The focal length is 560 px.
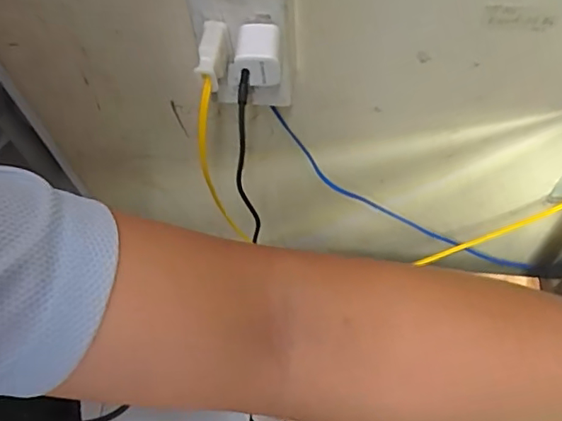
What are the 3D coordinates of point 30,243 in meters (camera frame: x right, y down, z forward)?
(-0.092, 0.012, 0.209)

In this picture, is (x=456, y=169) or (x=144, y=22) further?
(x=456, y=169)

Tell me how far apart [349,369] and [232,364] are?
52 mm

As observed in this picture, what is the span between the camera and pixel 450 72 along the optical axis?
1.512 ft

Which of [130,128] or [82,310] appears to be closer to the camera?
[82,310]

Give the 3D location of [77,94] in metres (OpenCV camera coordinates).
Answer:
(-0.196, -0.112, 0.546)

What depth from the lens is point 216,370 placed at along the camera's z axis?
23.9 cm

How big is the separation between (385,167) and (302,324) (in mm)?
381

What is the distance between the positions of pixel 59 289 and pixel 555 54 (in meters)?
0.402

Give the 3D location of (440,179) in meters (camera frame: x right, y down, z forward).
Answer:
(0.177, -0.034, 0.608)

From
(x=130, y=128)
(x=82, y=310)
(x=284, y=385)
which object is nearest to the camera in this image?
(x=82, y=310)

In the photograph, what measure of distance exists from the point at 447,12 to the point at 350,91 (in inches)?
4.48

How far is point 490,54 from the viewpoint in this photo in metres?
0.436

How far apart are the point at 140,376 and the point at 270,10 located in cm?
26.1

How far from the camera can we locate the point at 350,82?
1.625 ft

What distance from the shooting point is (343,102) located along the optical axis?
517mm

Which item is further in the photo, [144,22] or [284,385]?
[144,22]

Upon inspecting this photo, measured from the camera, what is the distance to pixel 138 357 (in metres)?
0.222

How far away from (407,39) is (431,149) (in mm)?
144

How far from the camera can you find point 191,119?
56.4 centimetres

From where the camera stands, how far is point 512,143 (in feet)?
1.760

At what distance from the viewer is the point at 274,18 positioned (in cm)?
38.9

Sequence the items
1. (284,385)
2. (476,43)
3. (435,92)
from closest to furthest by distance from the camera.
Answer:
(284,385) < (476,43) < (435,92)
